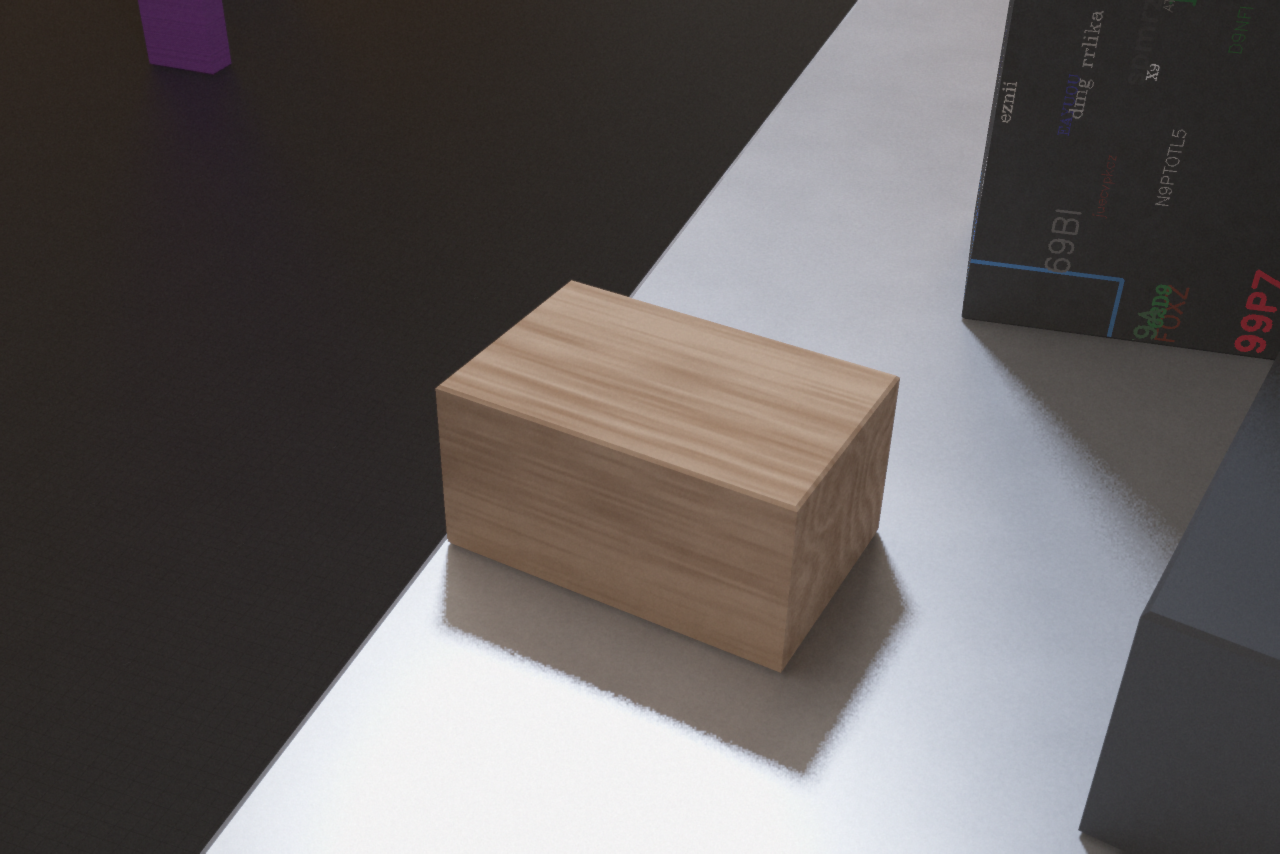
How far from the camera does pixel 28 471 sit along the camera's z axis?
1533 millimetres

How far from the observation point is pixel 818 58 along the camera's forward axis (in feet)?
1.412

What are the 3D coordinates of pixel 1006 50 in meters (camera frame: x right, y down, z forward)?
(0.069, -0.071, 0.269)

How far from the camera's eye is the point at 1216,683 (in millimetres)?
167

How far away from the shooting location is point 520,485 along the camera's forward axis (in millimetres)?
222

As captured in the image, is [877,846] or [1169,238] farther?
[1169,238]

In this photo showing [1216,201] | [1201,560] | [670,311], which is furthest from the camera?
[1216,201]

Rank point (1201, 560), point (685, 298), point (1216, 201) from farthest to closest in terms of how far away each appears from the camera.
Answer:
point (685, 298) → point (1216, 201) → point (1201, 560)

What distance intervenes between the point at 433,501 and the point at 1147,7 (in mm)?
1290

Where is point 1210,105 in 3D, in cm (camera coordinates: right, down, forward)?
(10.6, -6.0, 26.5)

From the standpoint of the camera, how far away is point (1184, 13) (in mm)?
258

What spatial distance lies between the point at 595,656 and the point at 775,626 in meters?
0.028

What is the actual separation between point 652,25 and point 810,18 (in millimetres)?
315

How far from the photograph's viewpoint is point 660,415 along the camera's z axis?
21.5 centimetres

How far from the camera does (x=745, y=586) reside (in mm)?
209

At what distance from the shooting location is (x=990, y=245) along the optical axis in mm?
291

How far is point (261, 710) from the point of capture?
1.251m

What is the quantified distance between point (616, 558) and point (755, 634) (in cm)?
2.4

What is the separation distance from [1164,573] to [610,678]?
8.1cm

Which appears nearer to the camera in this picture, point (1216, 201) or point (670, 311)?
point (670, 311)

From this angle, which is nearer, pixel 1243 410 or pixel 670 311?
pixel 670 311

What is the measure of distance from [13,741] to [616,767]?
117.0 centimetres

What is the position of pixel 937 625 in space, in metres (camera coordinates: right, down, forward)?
(0.047, 0.031, 0.224)
